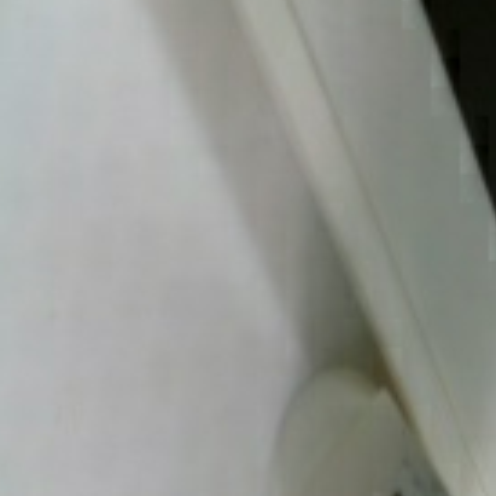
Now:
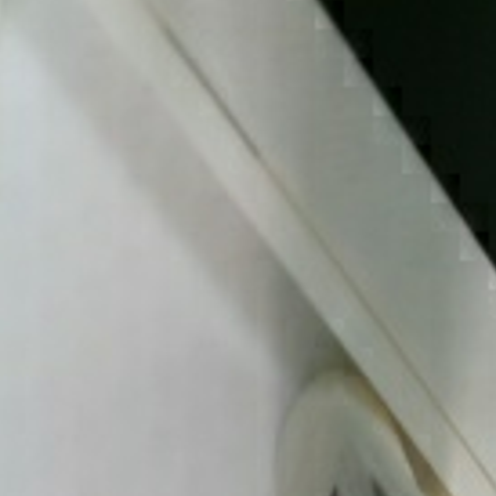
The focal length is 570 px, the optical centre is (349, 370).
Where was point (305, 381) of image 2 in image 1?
[323, 368]
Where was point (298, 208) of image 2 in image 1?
[367, 194]
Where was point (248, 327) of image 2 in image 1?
[274, 291]
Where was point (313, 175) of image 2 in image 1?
[385, 168]
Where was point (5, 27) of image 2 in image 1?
out of view
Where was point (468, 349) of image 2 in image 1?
out of view
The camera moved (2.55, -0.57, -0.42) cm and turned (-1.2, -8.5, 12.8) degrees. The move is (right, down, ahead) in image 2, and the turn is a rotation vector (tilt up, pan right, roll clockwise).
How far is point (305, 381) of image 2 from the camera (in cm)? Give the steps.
In image 1: (323, 368)
Lens distortion: small
Corrected for the turn = (323, 368) rotated by (1.2, 8.5, -12.8) degrees = (406, 352)
Disparity in x = 406 - 305 = 101 px
Pixels from centre = 406 - 349 = 57 px
Depth = (focal length * move right - pixels from centre * move ahead) / disparity = (570 * 2.55 - 57 * (-0.42)) / 101 = (1453.5 - (-23.94)) / 101 = 1477.44 / 101 = 14.6 cm
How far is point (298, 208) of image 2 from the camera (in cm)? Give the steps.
In image 1: (367, 194)
Lens distortion: small, but non-square pixels can throw off triangulation
Estimated depth ≈ 11.5 cm
